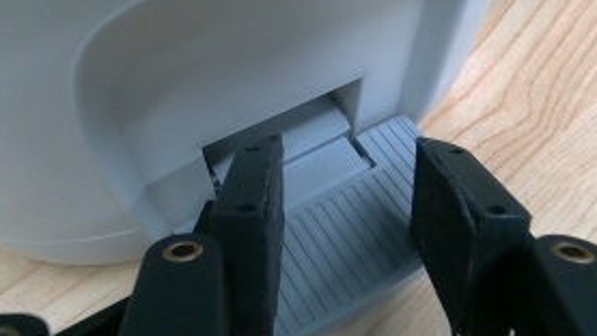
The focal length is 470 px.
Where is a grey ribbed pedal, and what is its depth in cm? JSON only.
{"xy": [350, 257], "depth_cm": 9.5}
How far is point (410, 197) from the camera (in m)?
0.103
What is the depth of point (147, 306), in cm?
5.7
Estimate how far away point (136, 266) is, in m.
0.111
